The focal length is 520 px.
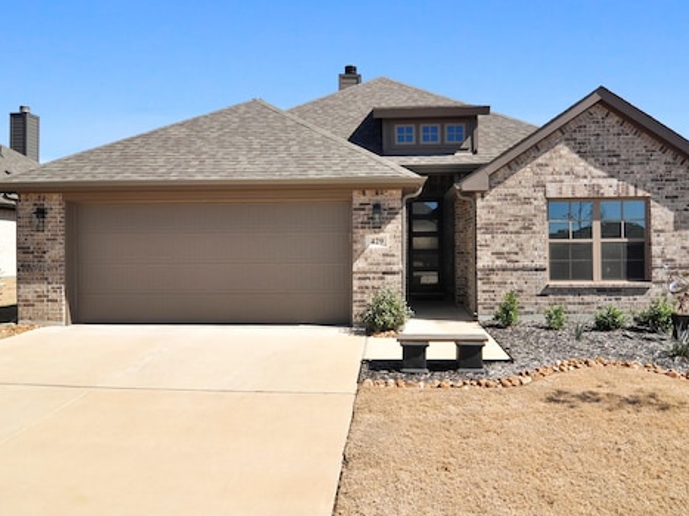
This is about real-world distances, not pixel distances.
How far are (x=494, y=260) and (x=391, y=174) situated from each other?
2942mm

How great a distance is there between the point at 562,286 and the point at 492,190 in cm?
246

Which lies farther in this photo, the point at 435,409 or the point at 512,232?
the point at 512,232

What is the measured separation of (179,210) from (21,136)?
26.3 meters

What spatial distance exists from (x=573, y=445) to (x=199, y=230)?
8.27 meters

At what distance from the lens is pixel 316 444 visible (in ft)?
15.5

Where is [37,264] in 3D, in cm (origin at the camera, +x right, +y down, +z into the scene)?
(-619, 12, 1081)

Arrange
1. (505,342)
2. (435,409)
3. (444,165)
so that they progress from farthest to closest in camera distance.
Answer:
(444,165), (505,342), (435,409)

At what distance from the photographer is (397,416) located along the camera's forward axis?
5281mm

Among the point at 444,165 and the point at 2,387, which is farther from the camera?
the point at 444,165

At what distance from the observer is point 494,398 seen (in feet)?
18.9

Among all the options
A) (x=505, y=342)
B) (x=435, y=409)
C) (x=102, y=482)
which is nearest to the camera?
(x=102, y=482)

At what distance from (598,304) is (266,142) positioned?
7.89 meters

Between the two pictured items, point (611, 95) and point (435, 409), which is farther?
point (611, 95)

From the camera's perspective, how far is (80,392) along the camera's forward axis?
21.1ft

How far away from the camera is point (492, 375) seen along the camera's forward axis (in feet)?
21.9

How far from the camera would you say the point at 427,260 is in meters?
14.6

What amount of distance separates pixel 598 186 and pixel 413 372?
20.9ft

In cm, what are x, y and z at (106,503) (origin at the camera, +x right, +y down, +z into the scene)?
(-170, 176, 387)

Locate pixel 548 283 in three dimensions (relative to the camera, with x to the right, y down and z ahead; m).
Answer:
(4.25, 0.54, 10.58)

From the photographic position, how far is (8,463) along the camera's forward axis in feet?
15.0

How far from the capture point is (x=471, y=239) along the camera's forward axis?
37.0 ft

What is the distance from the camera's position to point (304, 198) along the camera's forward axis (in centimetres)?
1031
